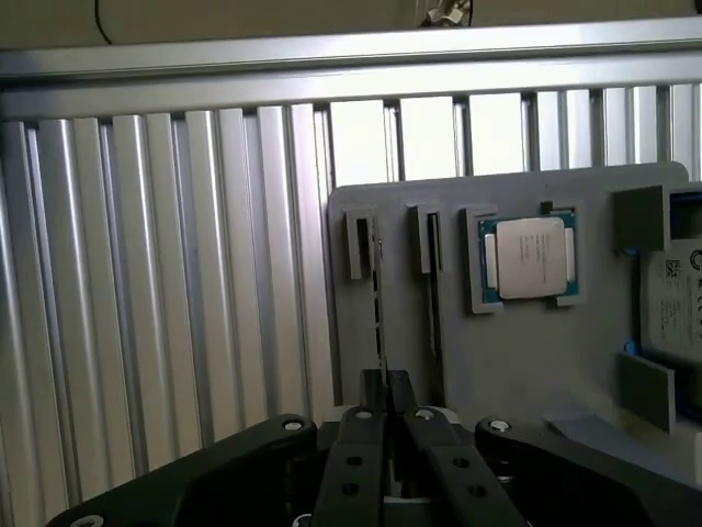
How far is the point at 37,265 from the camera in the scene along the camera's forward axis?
24.1cm

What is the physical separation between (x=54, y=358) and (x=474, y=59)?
295 mm

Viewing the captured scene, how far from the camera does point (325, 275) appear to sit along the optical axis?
0.810ft

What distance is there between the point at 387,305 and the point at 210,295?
0.101 metres

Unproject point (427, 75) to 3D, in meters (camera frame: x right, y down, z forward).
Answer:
(0.044, -0.109, 0.243)

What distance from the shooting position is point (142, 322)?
0.803 feet

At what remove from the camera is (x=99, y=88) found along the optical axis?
0.780 feet

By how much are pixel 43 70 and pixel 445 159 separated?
228mm

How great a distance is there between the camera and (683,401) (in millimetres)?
219

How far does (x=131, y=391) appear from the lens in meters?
0.248

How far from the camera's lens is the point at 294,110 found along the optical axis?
242 millimetres

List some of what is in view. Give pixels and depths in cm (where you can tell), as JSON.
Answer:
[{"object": "ram", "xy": [381, 318]}, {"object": "small grey bracket", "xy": [361, 245], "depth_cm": 22.8}, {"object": "square silver processor chip", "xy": [529, 256], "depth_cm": 22.8}]

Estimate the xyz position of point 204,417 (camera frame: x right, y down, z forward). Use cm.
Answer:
(-8.4, 8.7, 24.9)

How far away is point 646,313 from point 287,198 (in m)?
0.210

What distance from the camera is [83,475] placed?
24.7cm
